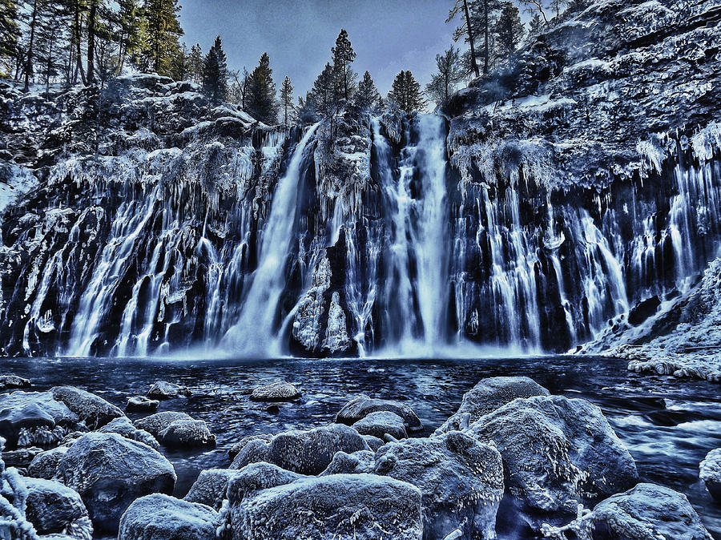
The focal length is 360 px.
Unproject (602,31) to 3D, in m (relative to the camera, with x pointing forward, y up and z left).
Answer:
(23.11, 15.14, -15.40)

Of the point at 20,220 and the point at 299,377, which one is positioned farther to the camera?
the point at 20,220

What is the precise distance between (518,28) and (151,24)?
38723 millimetres

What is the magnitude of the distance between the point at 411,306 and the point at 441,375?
27.2ft

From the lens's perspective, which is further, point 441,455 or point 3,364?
point 3,364

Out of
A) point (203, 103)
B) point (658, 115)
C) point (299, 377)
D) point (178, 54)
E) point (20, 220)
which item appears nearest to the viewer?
point (299, 377)

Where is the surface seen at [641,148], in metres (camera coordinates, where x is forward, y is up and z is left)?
(19.11, 6.38, -14.75)

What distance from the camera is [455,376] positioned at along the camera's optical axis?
1173 centimetres

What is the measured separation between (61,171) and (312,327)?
2116 centimetres

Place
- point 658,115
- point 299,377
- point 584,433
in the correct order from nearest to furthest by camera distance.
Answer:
point 584,433 < point 299,377 < point 658,115

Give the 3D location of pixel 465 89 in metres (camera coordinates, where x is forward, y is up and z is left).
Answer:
(28.69, 14.25, -8.25)

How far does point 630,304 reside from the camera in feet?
56.1

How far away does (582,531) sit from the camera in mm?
2836

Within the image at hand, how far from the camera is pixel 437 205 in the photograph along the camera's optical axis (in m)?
22.7

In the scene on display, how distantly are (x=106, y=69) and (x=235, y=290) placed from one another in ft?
118

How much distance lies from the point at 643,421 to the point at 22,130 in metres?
38.4

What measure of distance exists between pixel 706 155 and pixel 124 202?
33.2 meters

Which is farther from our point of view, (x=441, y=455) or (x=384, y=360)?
(x=384, y=360)

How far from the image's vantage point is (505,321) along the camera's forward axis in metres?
18.9

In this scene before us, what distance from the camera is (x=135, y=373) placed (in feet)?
43.0

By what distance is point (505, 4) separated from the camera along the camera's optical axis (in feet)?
116

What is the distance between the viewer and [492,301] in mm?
19359

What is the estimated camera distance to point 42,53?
39312 mm
